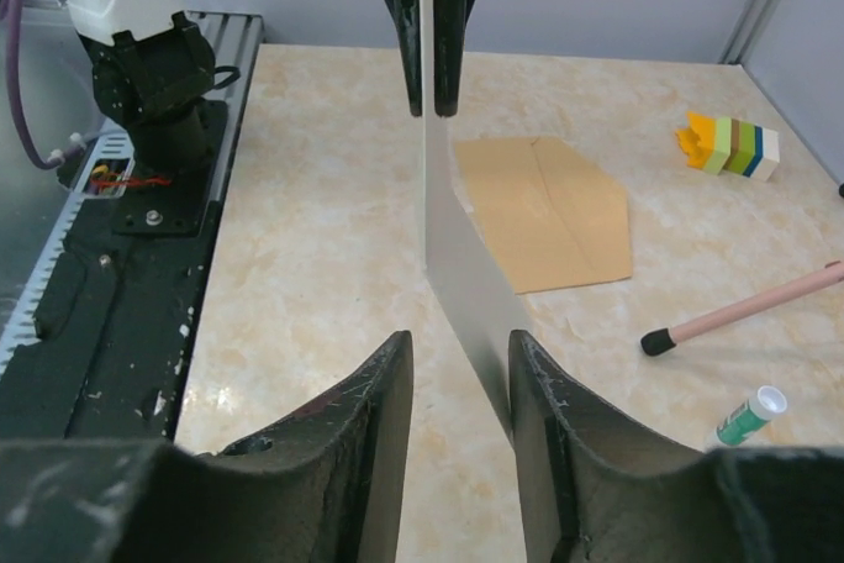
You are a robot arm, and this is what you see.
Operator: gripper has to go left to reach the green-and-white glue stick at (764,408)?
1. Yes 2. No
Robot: 2
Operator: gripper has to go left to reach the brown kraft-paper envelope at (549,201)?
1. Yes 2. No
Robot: 2
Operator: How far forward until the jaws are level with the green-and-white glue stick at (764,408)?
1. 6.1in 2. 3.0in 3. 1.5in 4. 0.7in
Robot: 2
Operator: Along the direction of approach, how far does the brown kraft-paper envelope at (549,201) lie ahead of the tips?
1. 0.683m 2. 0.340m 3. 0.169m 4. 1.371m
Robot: 2
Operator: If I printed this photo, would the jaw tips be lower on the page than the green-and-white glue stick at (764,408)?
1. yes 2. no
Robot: 2
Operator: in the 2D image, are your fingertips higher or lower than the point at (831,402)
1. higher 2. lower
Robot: 1
